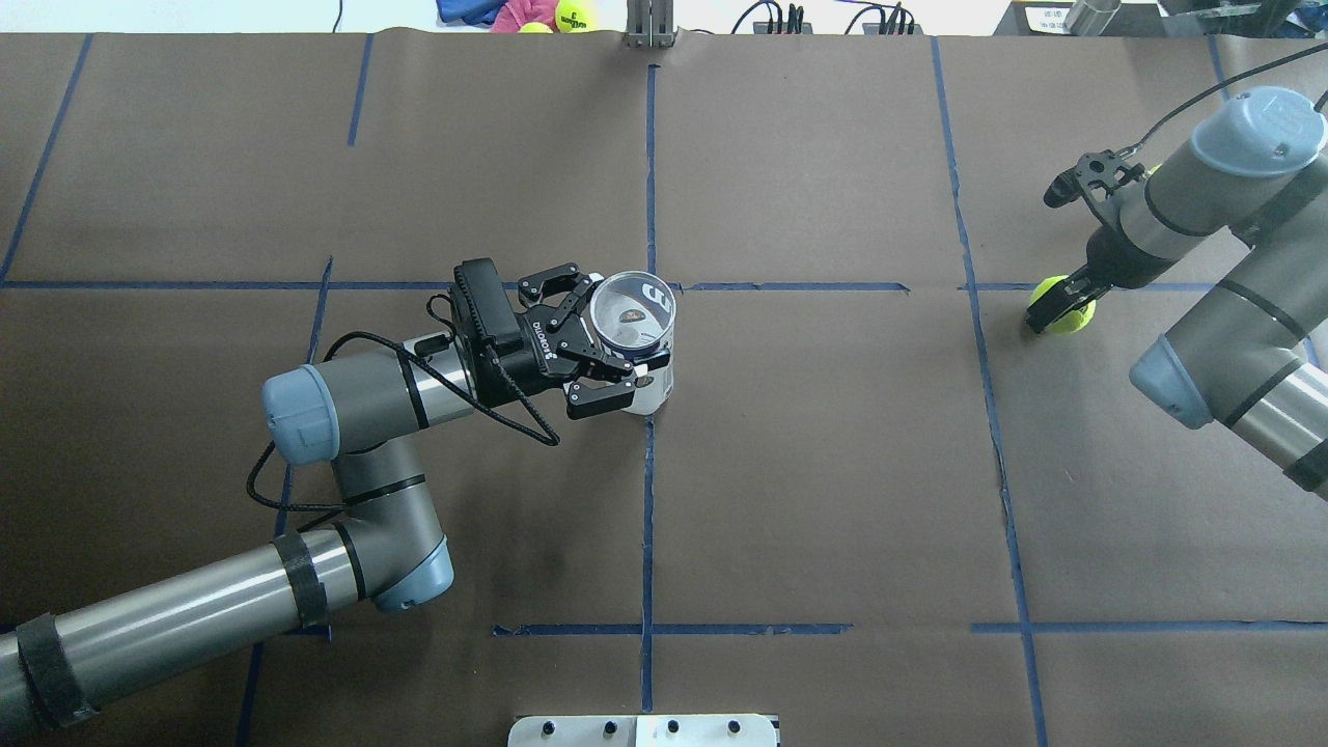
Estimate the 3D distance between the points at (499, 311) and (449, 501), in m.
0.336
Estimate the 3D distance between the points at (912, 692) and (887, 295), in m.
0.451
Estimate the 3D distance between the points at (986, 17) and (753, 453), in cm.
88.4
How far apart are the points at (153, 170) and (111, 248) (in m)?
0.116
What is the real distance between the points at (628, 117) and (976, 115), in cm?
47.4
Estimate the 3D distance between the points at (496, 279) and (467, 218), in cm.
41.2
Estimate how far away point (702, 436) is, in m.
0.831
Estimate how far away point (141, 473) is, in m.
0.809
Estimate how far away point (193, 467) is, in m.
0.813
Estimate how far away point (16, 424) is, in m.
0.824
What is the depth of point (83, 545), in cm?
77.8
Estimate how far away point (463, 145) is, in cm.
97.2
